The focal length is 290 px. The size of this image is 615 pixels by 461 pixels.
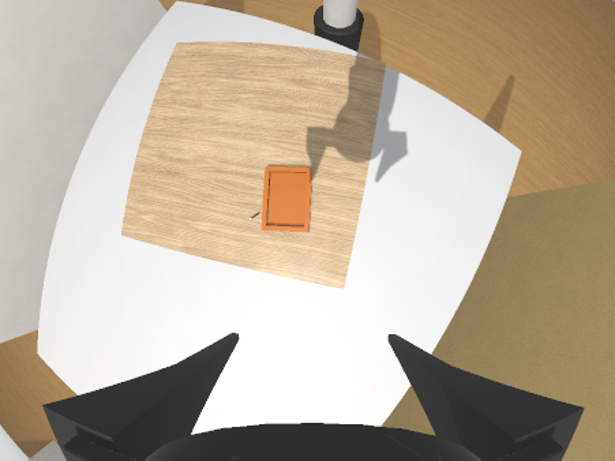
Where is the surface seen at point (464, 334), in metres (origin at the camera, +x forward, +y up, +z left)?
(0.564, -0.243, -0.363)

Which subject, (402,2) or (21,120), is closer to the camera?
(21,120)

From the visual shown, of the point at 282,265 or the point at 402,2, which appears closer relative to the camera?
the point at 282,265

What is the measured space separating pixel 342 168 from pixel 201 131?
0.245 meters

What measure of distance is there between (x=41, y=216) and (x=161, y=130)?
0.411 m

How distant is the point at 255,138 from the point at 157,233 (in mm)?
231

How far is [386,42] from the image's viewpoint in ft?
4.433

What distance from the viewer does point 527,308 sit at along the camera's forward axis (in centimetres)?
40.6

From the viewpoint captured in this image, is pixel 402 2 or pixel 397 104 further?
pixel 402 2

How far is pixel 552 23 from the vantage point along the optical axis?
1.269m

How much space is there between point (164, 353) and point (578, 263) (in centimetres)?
74.5

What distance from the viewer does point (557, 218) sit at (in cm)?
41.5

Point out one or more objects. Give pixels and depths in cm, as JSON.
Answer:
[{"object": "tray", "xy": [287, 198], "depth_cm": 42.9}]

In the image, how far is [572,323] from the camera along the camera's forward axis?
284 millimetres

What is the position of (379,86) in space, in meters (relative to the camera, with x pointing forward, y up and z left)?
(0.424, 0.240, -0.118)

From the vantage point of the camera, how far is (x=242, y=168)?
1.429 ft

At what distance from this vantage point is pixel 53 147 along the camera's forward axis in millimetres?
444

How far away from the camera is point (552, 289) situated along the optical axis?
0.359 metres
